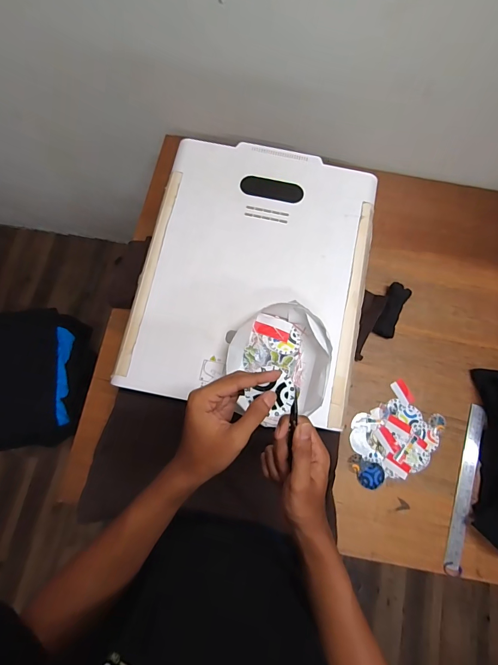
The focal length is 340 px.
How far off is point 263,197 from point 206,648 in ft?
2.451

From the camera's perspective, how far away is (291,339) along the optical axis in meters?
0.592

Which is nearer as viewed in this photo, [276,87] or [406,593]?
[276,87]

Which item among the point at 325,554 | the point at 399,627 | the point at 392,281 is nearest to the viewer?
the point at 325,554

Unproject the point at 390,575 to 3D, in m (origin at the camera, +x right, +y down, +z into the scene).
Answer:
(0.561, 0.957, 1.345)

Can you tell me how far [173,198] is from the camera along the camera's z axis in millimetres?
659

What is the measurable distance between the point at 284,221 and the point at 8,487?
5.098 ft

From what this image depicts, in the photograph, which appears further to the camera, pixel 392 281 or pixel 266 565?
pixel 392 281

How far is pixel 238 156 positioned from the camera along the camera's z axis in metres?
0.675

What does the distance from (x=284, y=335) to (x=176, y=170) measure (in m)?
0.395

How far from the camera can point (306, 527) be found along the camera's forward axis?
36.7cm

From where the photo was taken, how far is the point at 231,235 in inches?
25.26

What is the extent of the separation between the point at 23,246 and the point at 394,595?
7.433 feet

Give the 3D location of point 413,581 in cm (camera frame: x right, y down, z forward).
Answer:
(65.3, 98.6, 135.1)

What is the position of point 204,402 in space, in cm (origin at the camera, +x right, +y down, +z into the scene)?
(-4.7, 7.4, 36.2)

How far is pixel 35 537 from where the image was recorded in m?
1.326

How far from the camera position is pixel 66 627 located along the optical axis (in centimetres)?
33.4

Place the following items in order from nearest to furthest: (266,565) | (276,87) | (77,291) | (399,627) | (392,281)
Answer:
1. (266,565)
2. (392,281)
3. (276,87)
4. (399,627)
5. (77,291)

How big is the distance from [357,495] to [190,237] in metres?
0.611

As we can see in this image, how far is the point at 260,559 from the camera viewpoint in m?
0.573

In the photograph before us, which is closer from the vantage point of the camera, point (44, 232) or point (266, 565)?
point (266, 565)

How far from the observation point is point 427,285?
802mm

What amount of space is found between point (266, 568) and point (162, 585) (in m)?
0.168
